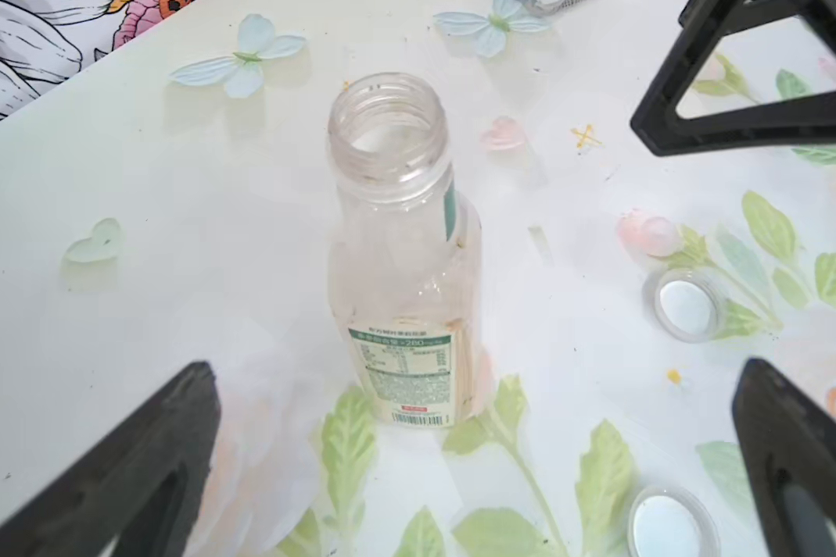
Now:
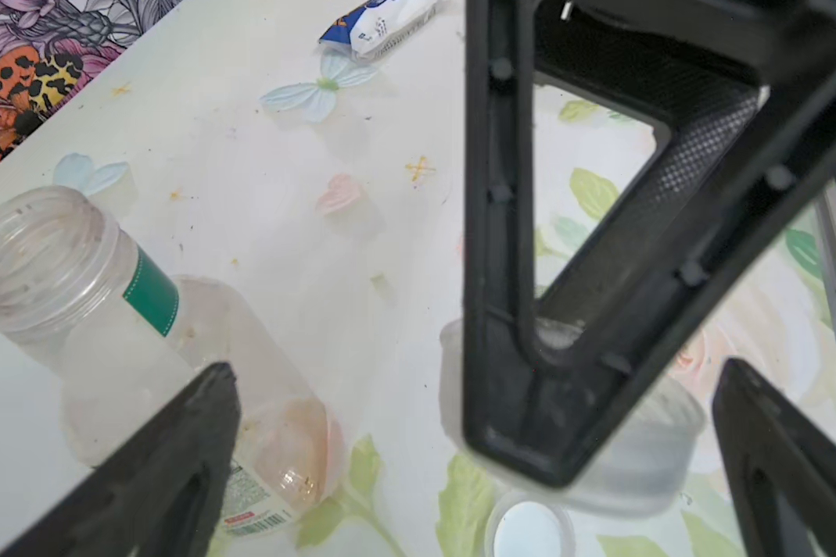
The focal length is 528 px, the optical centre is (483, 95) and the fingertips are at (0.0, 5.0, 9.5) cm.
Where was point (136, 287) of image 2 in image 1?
[447, 192]
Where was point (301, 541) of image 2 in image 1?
[446, 445]
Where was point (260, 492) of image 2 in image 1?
[445, 396]
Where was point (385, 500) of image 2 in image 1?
[527, 440]
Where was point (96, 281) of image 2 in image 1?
[436, 180]
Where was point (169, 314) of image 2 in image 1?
[453, 221]
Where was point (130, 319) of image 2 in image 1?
[437, 218]
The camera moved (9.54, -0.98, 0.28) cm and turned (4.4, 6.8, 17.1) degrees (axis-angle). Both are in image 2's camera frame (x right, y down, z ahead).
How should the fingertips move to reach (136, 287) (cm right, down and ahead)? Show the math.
Same point in image 1: (447, 192)
Lens distortion: small
Corrected for the turn = (447, 192) rotated by (-4.4, -6.8, -17.1) degrees = (420, 251)
Disparity in x = 420 - 136 = 284 px
Pixels from centre = 420 - 483 = -63 px
Depth = (focal length * move right - pixels from centre * move ahead) / disparity = (528 * 9.54 - (-63) * 0.28) / 284 = (5037.12 - (-17.64)) / 284 = 5054.76 / 284 = 17.8 cm
Right of the camera ≈ -11.7 cm
Down from the camera ≈ 6.1 cm
Offset = (right, down, depth) - fingertips = (-11.7, 6.1, 17.8) - (0.0, 5.0, 9.5) = (-11.7, 1.1, 8.3) cm
Between the fingers? no
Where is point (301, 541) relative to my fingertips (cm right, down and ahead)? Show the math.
Same point in image 1: (446, 445)
Lens distortion: small
Corrected for the turn = (446, 445) rotated by (-4.4, -6.8, -17.1) degrees = (497, 512)
Disparity in x = 497 - 301 = 196 px
Pixels from centre = 497 - 483 = 14 px
Depth = (focal length * move right - pixels from centre * move ahead) / disparity = (528 * 9.54 - 14 * 0.28) / 196 = (5037.12 - 3.92) / 196 = 5033.2 / 196 = 25.7 cm
Right of the camera ≈ -8.9 cm
Down from the camera ≈ 20.4 cm
Offset = (right, down, depth) - fingertips = (-8.9, 20.4, 25.7) - (0.0, 5.0, 9.5) = (-8.9, 15.4, 16.2) cm
Between the fingers? no
